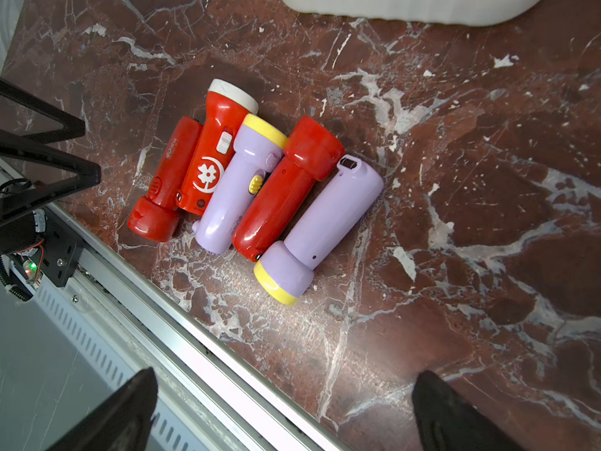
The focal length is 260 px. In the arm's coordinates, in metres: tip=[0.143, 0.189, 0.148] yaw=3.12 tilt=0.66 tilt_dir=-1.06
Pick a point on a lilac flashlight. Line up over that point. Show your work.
Lilac flashlight: at (329, 212)
Where the gripper would land: (344, 310)
Error right in the picture ~ -0.005 m
Error up in the picture ~ 0.075 m
Picture right, in the arm's axes = (cos(yaw), sin(yaw)) = (cos(3.12), sin(3.12)) = (-1.000, 0.022)
Picture up, in the arm's axes = (-sin(yaw), cos(yaw)) = (-0.022, -1.000)
Move = error right * picture right + error up * picture up = -0.005 * (-1.000, 0.022) + 0.075 * (-0.022, -1.000) = (0.003, -0.075) m
New position = tip + move = (0.143, 0.189) + (0.003, -0.075) = (0.146, 0.114) m
Length of the move = sqrt(0.003**2 + (-0.075)**2) = 0.075 m
Lined up to begin with (within 0.02 m)? 0.075 >= 0.02, so no
